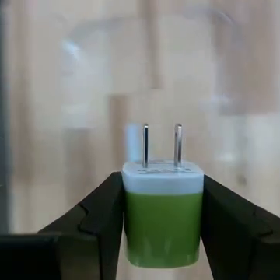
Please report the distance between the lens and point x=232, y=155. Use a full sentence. Point x=232, y=155 sits 19.5 centimetres from the camera.
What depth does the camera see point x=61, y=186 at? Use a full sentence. In camera coordinates, point x=61, y=186 has a depth of 21.5 centimetres.
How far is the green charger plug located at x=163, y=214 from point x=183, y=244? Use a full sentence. The distance separating the green charger plug located at x=163, y=214 and point x=183, y=244 is roughly 1.3 centimetres.
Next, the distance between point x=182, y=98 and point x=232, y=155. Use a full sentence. Measured in 3D, the distance from point x=182, y=98 to point x=232, y=155 is 5.9 centimetres.
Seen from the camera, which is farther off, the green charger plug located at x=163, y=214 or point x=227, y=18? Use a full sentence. Between point x=227, y=18 and the green charger plug located at x=163, y=214, the one that lies farther from the camera is point x=227, y=18.
